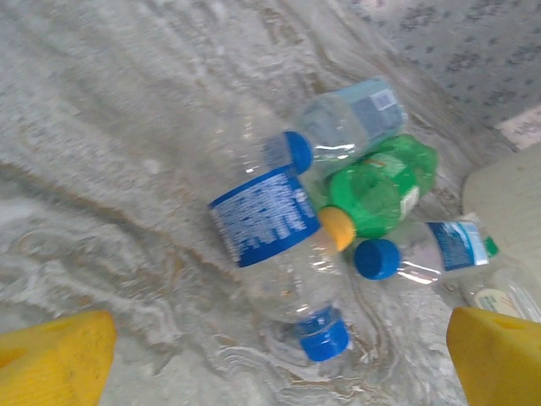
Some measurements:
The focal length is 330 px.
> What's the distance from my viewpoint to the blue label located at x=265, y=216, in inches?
Somewhere near 6.9 inches.
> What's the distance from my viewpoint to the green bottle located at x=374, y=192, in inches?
Somewhere near 9.4 inches.
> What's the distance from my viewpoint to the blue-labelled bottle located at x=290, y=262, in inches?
Somewhere near 6.9 inches.
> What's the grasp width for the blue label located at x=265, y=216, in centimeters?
Roughly 5.2 centimeters.
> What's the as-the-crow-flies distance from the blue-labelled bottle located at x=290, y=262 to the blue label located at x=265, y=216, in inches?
That's roughly 1.1 inches.
